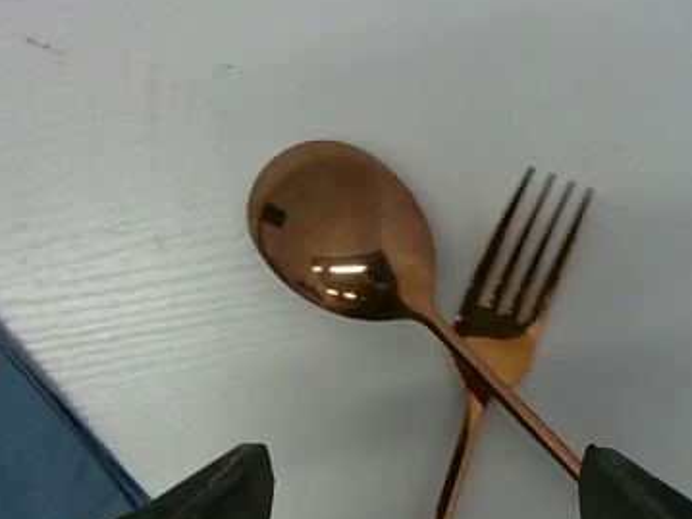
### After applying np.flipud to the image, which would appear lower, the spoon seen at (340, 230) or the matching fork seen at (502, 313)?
The spoon.

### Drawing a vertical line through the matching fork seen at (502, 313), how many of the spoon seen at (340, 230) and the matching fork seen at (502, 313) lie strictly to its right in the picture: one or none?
None.

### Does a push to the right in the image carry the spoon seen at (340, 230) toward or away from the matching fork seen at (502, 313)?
Toward.

